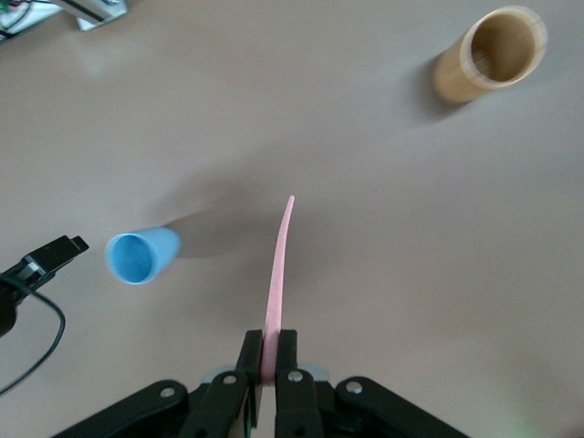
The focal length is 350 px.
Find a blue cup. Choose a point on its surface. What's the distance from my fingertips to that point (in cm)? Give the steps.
Where the fingertips would meet: at (271, 349), depth ≈ 16.4 cm
Blue cup: at (139, 255), depth ≈ 57.7 cm
Ahead = object depth − fingertip depth = 57.7 − 16.4 = 41.3 cm
Right of the fingertips ≈ -24.4 cm
Down from the fingertips ≈ -0.3 cm
Distance = √(ahead² + right² + down²) = √(41.3² + (-24.4)² + (-0.3)²) = 48.0 cm
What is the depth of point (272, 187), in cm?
56.9
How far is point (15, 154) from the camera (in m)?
0.62
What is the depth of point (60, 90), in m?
0.59
